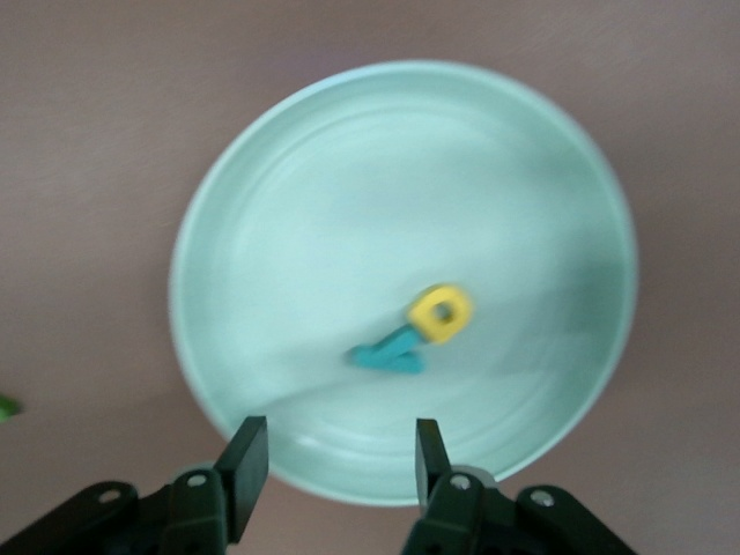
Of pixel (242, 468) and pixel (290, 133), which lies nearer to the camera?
Pixel (242, 468)
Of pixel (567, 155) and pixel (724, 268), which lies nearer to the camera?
Pixel (567, 155)
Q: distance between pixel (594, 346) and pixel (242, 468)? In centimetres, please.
About 16.7 centimetres
